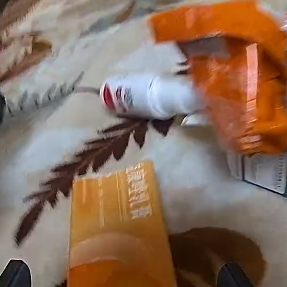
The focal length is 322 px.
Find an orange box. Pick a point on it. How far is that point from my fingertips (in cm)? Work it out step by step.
Where the fingertips would meet: pixel (125, 269), depth ≈ 12.9 cm
Orange box: pixel (122, 269), depth ≈ 13.6 cm
Forward = object depth - fingertip depth = 13.6 - 12.9 = 0.7 cm
Right of the fingertips ≈ -0.1 cm
Down from the fingertips ≈ 0.2 cm
Straight-line distance = √(forward² + right² + down²) = √(0.7² + (-0.1)² + 0.2²) = 0.7 cm
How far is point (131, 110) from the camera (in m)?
0.204
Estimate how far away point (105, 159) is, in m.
0.211
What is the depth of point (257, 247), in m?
0.142
